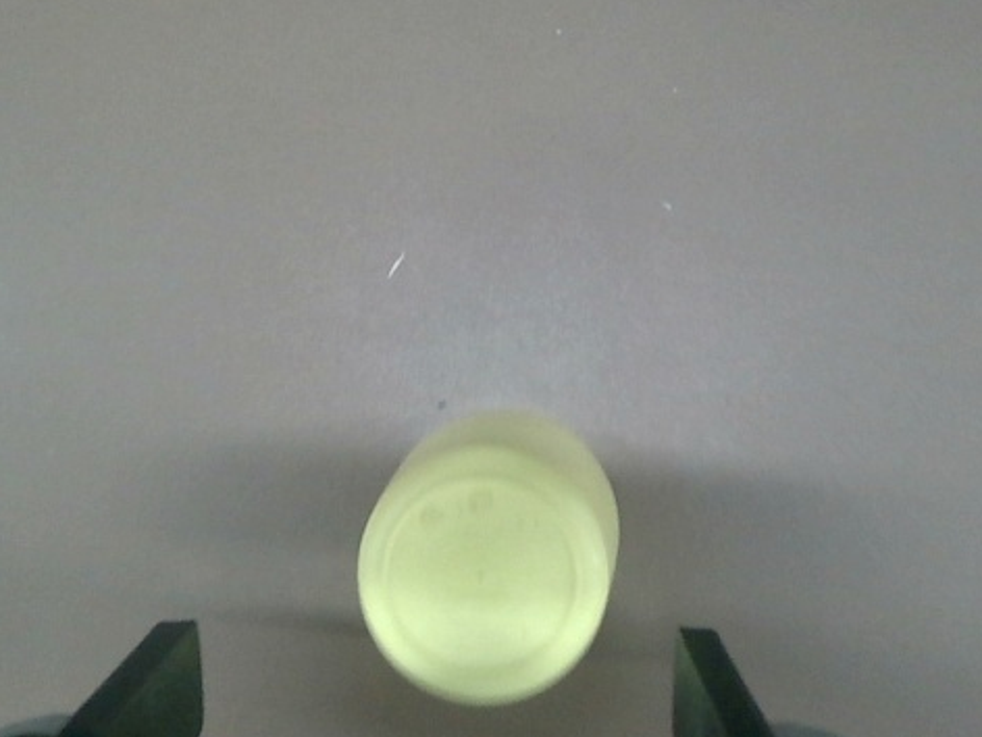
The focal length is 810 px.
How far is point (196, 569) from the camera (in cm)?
26.0
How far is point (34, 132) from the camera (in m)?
0.276
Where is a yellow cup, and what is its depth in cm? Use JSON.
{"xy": [487, 556], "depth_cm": 17.2}
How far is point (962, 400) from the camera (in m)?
0.253
